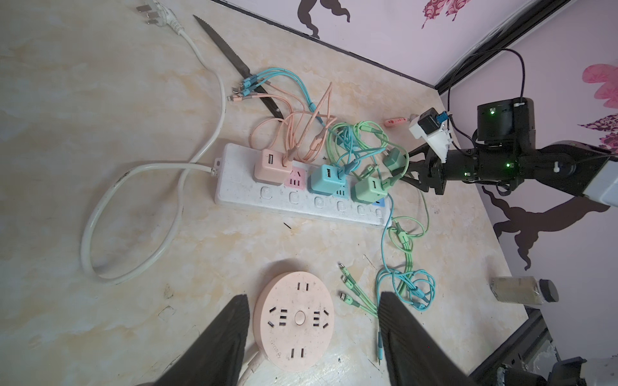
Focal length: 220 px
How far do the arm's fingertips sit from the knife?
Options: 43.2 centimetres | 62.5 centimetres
43.2 centimetres
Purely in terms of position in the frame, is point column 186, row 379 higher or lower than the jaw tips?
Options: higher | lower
lower
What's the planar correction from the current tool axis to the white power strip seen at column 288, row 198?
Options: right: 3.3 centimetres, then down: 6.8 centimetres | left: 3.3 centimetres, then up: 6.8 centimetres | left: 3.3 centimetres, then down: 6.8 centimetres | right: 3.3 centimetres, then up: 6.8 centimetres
left: 3.3 centimetres, then down: 6.8 centimetres
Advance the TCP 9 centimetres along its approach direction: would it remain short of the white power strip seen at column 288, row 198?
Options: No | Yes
Yes
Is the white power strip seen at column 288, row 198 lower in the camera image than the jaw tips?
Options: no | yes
no
